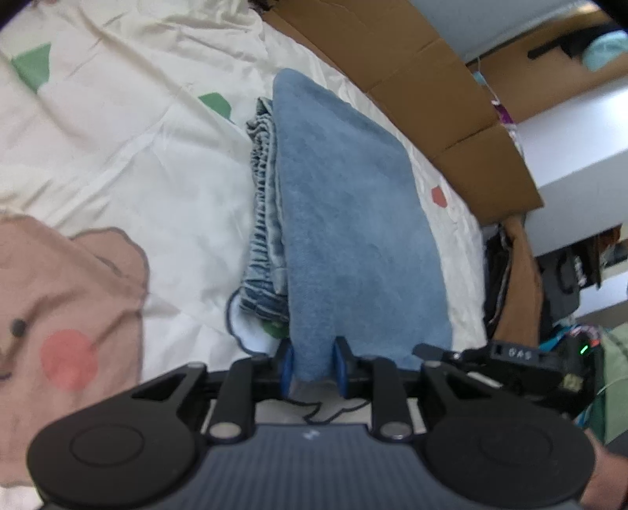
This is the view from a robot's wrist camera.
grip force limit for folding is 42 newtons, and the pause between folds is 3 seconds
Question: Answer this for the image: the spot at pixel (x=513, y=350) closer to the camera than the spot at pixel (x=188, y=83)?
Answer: Yes

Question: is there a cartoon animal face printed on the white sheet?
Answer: yes, a brown one

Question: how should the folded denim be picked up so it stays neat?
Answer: grip all the layers together and lift slowly

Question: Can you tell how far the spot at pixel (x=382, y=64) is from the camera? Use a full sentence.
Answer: The depth of the spot at pixel (x=382, y=64) is 44.0 centimeters.

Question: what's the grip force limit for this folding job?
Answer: the grip force limit is 42 newtons.

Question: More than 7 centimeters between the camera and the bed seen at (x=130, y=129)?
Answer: Yes

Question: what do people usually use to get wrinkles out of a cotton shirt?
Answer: an iron or a steamer

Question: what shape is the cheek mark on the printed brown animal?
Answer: round, like a circle

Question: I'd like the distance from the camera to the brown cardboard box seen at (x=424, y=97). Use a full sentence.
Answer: The camera depth at the brown cardboard box seen at (x=424, y=97) is 45.9 centimeters.

